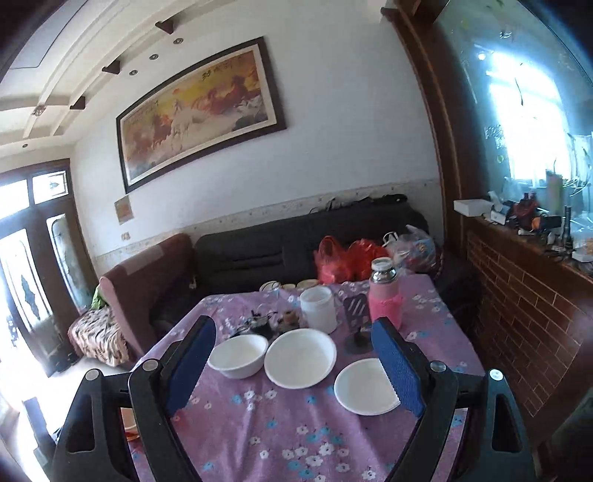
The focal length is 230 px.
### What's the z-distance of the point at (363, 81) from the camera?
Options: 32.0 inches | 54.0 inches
54.0 inches

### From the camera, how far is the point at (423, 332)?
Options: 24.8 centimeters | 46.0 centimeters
46.0 centimeters

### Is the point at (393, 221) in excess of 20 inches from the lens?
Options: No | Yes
Yes

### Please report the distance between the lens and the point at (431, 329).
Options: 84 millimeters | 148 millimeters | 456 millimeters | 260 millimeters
456 millimeters

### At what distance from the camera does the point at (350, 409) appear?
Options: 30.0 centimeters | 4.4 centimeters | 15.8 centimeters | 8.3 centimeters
30.0 centimeters

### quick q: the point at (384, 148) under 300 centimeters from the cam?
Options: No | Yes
Yes

